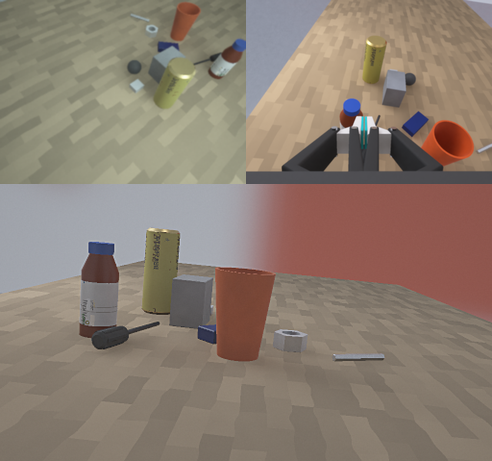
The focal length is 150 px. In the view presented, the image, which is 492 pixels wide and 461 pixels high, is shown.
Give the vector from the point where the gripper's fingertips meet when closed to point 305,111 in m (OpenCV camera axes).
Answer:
(-0.153, 0.015, 0.227)

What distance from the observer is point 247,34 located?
1910 millimetres

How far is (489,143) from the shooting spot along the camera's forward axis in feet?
1.226

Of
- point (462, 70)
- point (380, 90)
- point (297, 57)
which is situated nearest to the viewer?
point (380, 90)

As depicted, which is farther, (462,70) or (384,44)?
(462,70)

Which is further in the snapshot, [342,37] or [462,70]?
[342,37]

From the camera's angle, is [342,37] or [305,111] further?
[342,37]

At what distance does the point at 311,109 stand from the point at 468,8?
1269 mm

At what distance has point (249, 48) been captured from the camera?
5.662 ft

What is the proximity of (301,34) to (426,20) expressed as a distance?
5.727ft

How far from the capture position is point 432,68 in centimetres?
55.3

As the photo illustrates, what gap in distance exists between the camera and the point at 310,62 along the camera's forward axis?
504 millimetres

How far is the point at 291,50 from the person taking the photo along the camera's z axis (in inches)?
70.45

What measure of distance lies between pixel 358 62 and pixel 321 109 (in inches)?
8.79

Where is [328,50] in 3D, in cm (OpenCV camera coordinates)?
(-14.9, -15.3, 55.9)

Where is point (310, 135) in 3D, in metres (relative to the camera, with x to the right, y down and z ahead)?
(-0.130, 0.097, 0.338)

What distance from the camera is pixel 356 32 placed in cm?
67.4

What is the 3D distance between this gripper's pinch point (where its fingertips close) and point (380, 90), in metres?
0.307

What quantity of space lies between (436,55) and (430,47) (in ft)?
0.174

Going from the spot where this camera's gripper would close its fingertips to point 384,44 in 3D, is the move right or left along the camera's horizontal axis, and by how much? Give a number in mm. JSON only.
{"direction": "right", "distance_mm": 44}

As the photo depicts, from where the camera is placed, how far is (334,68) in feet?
1.633

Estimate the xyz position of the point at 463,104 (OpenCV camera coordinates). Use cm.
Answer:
(28.0, 3.8, 45.0)

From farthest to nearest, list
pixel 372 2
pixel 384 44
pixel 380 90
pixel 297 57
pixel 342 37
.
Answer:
pixel 372 2, pixel 342 37, pixel 297 57, pixel 380 90, pixel 384 44

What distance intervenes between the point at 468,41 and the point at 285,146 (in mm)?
848

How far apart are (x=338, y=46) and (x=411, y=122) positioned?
395mm

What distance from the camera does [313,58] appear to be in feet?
1.702
